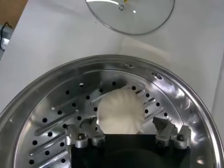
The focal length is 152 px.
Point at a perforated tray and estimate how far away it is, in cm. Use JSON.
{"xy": [58, 118], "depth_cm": 23.7}
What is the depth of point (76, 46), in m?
0.416
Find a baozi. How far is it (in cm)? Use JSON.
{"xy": [121, 110], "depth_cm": 21.2}
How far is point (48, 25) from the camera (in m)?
0.412
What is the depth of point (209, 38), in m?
0.491
